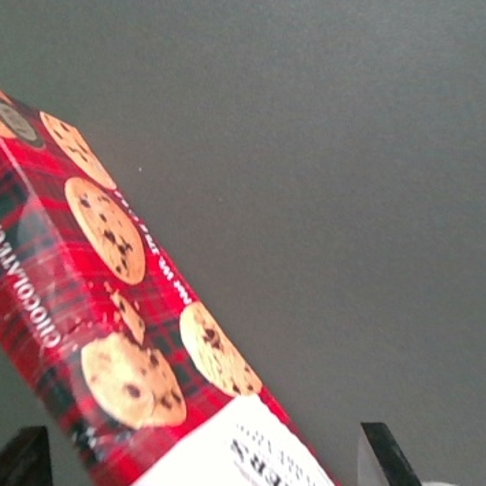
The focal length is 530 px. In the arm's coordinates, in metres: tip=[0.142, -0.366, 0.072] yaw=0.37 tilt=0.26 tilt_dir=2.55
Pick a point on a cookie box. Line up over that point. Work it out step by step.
Cookie box: at (210, 482)
Spot straight below the gripper: (200, 426)
Error right in the image ~ 0.005 m
Error up in the image ~ -0.012 m
Image right, in the arm's axes = (cos(yaw), sin(yaw)) = (cos(0.37), sin(0.37)) = (0.932, 0.362)
Image up, in the arm's axes = (-sin(yaw), cos(yaw)) = (-0.362, 0.932)
Move = error right * image right + error up * image up = 0.005 * (0.932, 0.362) + (-0.012) * (-0.362, 0.932) = (0.009, -0.009) m
New position = tip + move = (0.142, -0.366) + (0.009, -0.009) = (0.151, -0.375) m
Distance to move = sqrt(0.009**2 + (-0.009)**2) = 0.013 m
Lined up before the move (within 0.02 m)? 0.013 < 0.02, so yes
